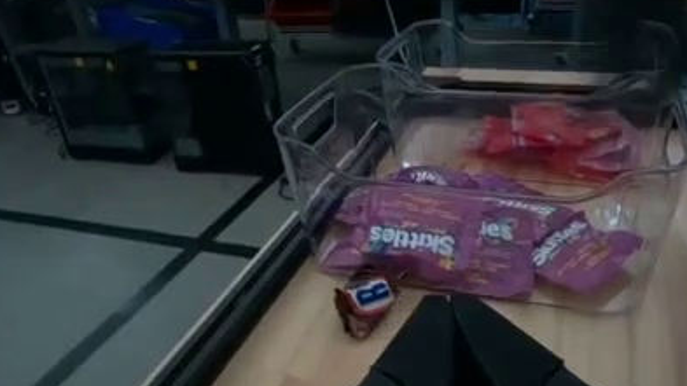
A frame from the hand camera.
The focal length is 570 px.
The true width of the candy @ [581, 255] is 2 in.
